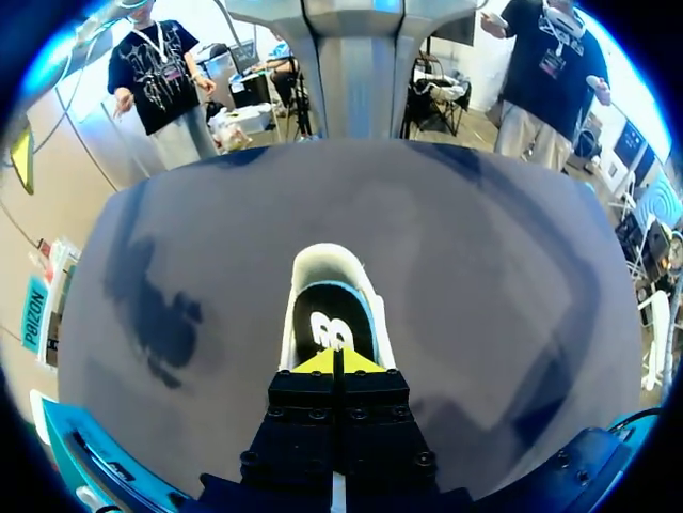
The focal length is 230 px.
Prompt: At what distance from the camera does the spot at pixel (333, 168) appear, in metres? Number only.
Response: 0.362

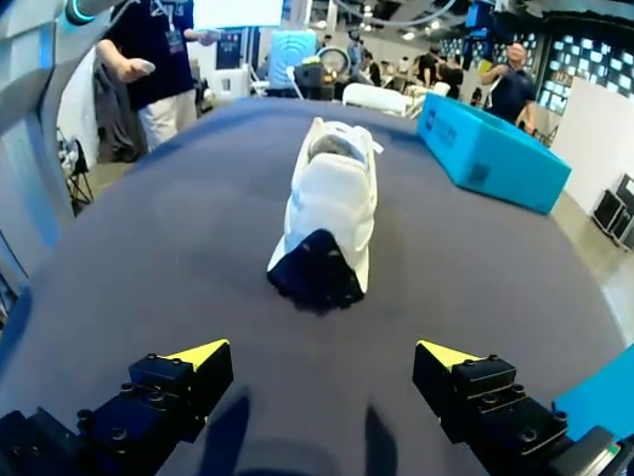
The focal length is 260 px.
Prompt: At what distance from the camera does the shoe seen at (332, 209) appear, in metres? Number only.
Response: 0.165

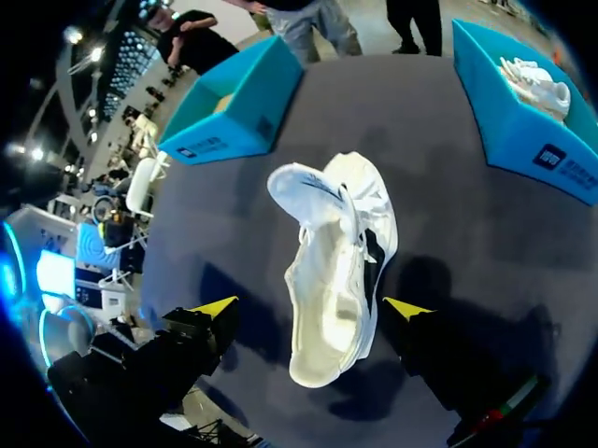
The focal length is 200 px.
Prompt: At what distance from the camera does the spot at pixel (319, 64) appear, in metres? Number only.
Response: 0.401

